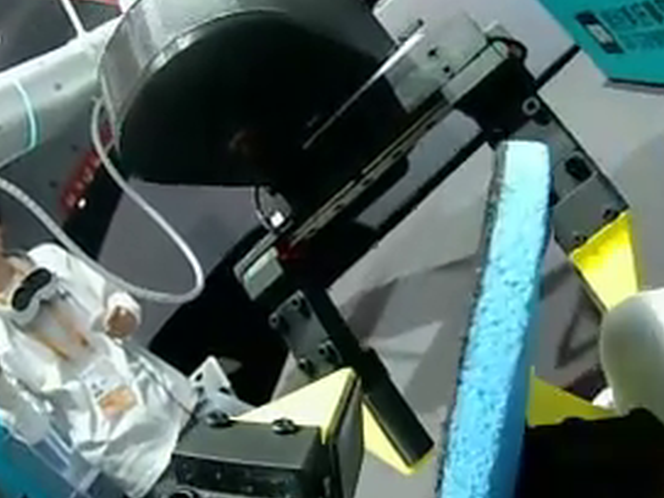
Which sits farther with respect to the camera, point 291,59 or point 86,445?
point 86,445

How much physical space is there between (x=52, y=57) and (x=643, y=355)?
2.204 ft

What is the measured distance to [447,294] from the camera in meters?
0.50

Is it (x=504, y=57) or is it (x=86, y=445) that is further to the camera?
(x=86, y=445)

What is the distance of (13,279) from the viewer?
1.25 metres

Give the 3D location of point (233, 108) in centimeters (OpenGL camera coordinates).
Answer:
(-2.8, 3.7, -13.7)

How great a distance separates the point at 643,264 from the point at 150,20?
28.0cm

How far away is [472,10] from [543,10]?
1.175 ft

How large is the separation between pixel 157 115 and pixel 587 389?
23.3 cm

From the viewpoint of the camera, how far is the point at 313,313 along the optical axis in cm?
19.1

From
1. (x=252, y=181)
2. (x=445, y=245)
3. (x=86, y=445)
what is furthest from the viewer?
(x=86, y=445)

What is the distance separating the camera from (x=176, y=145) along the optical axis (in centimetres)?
13.8

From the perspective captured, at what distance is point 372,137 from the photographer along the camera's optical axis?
0.538ft

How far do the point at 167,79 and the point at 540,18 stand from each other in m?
2.57

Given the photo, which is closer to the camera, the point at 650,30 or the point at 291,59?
the point at 291,59

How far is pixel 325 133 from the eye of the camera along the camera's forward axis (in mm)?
168

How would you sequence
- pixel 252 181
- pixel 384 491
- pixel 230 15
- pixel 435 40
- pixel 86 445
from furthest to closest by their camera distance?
pixel 86 445 > pixel 384 491 > pixel 252 181 > pixel 435 40 > pixel 230 15

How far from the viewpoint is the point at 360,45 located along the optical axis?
0.482 feet

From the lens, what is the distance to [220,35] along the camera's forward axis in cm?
11.3

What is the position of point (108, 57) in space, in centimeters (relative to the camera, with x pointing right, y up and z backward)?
(-6.4, 5.0, -12.7)

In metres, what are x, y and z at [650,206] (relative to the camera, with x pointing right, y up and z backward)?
(0.210, 0.025, -0.297)

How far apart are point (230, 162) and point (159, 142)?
0.03 metres

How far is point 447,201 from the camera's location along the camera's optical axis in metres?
0.77
